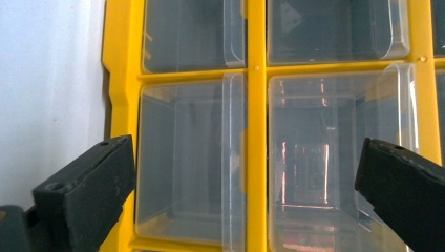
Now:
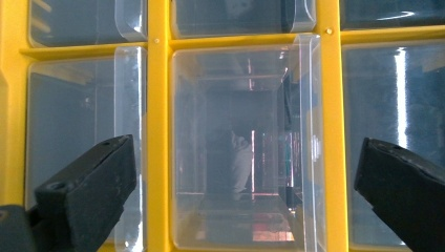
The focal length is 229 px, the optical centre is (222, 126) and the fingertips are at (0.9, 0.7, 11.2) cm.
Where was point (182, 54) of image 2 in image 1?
[278, 79]
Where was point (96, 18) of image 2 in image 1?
[195, 48]
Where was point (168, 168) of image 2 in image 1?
[266, 180]
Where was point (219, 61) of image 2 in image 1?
[310, 85]
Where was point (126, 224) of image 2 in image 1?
[231, 230]
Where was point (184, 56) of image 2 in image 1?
[279, 80]
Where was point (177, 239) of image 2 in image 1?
[274, 247]
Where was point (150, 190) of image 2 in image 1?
[251, 200]
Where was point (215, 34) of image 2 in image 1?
[308, 61]
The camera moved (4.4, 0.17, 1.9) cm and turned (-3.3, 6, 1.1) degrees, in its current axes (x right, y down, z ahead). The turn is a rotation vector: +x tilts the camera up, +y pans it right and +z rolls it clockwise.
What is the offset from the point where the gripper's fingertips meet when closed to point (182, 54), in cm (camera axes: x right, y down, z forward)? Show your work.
Match in image 1: (278, 79)
Lens distortion: small
Without the rotation = (278, 79) rotated by (3.3, -6, -1.1) degrees = (253, 65)
Parallax in x = 253 - 182 = 71 px
Pixels from centre = 253 - 222 = 31 px
Depth = (focal length · move right - pixels from centre · move ahead) / parallax = (229 · 4.4 - 31 · 1.9) / 71 = (1007.6 - 58.9) / 71 = 948.7 / 71 = 13.4 cm
Right of the camera = (x - centre x) · depth / focal length = (182 - 222) · 13.4 / 229 = -2.3 cm
Down from the camera = (y - centre y) · depth / focal length = (54 - 126) · 13.4 / 229 = -4.2 cm
Offset = (right, down, depth) - fingertips = (-2.3, -4.2, 13.4) - (0.9, 0.7, 11.2) = (-3.2, -4.9, 2.2) cm
Between the fingers? no
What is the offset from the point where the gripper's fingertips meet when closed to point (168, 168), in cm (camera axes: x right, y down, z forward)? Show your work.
Match in image 1: (266, 180)
Lens distortion: small
Without the rotation = (266, 180) rotated by (3.3, -6, -1.1) degrees = (242, 165)
Parallax in x = 242 - 168 = 74 px
Pixels from centre = 242 - 222 = 20 px
Depth = (focal length · move right - pixels from centre · move ahead) / parallax = (229 · 4.4 - 20 · 1.9) / 74 = (1007.6 - 38) / 74 = 969.6 / 74 = 13.1 cm
Right of the camera = (x - centre x) · depth / focal length = (168 - 222) · 13.1 / 229 = -3.1 cm
Down from the camera = (y - centre y) · depth / focal length = (168 - 126) · 13.1 / 229 = 2.4 cm
Offset = (right, down, depth) - fingertips = (-3.1, 2.4, 13.1) - (0.9, 0.7, 11.2) = (-4.0, 1.7, 1.9) cm
Between the fingers? no
